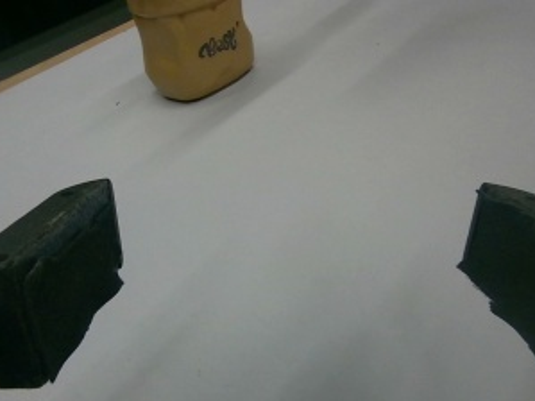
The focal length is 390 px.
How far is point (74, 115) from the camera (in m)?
0.308
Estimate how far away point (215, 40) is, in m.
0.266
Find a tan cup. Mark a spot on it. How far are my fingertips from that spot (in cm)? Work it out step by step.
Where the fingertips would meet: at (299, 221), depth ≈ 11.2 cm
Tan cup: at (194, 45), depth ≈ 26.0 cm
Forward = object depth - fingertip depth = 26.0 - 11.2 = 14.8 cm
Right of the fingertips ≈ -5.7 cm
Down from the fingertips ≈ -11.5 cm
Straight-line distance = √(forward² + right² + down²) = √(14.8² + (-5.7)² + (-11.5)²) = 19.6 cm
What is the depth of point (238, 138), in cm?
24.4
